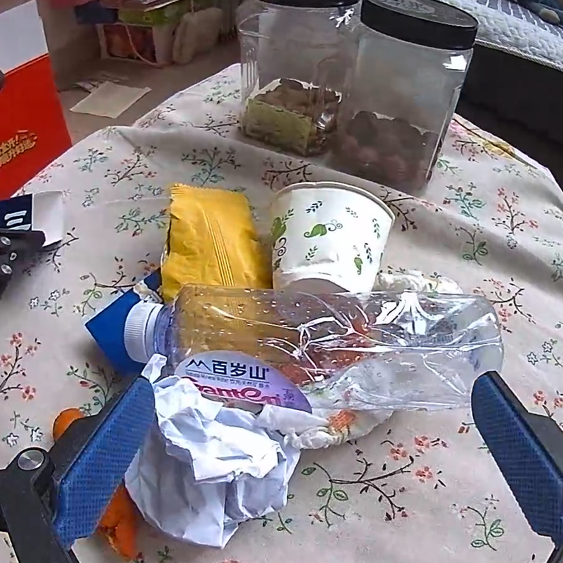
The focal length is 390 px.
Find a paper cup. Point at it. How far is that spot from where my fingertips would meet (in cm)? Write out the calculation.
Where the fingertips would meet: pixel (318, 378), depth ≈ 12.9 cm
Paper cup: pixel (331, 231), depth ≈ 22.8 cm
Forward = object depth - fingertip depth = 22.8 - 12.9 = 9.9 cm
Right of the fingertips ≈ 0.8 cm
Down from the fingertips ≈ -5.9 cm
Distance = sqrt(forward^2 + right^2 + down^2) = sqrt(9.9^2 + 0.8^2 + (-5.9)^2) = 11.6 cm
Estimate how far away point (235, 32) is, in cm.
118.7
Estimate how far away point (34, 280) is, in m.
0.238
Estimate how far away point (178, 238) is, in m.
0.230
